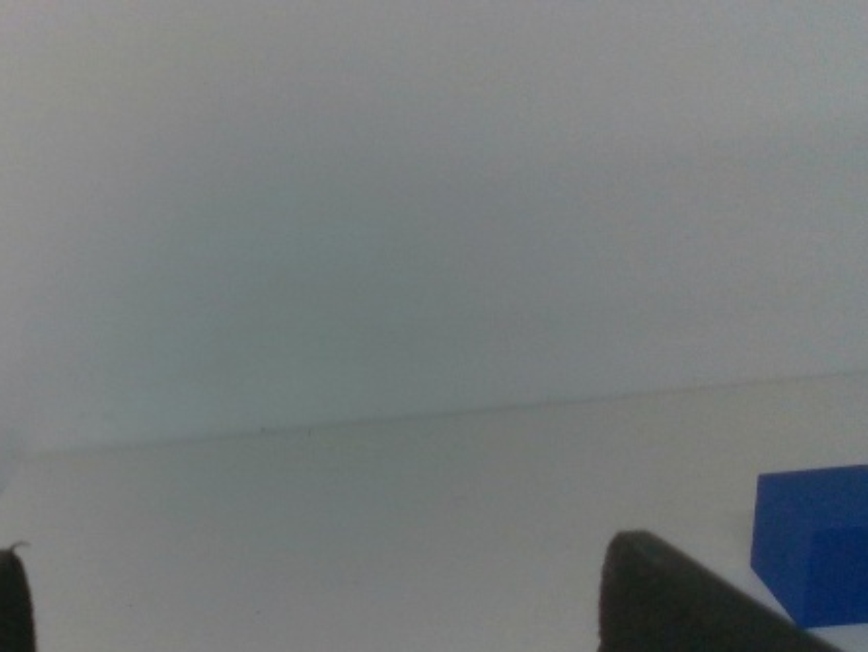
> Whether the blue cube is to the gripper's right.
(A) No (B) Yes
B
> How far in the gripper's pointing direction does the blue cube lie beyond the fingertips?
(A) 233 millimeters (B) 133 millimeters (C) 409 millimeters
A
